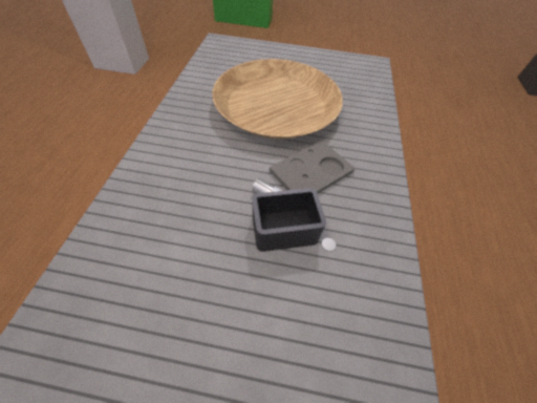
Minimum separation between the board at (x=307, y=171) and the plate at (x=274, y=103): 21mm
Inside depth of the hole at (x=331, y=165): 9mm
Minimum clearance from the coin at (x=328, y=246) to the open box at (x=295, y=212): 5mm
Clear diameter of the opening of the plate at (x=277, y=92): 273mm
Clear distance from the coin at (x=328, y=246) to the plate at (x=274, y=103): 203mm
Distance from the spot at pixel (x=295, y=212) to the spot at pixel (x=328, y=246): 76mm
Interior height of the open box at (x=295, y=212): 50mm
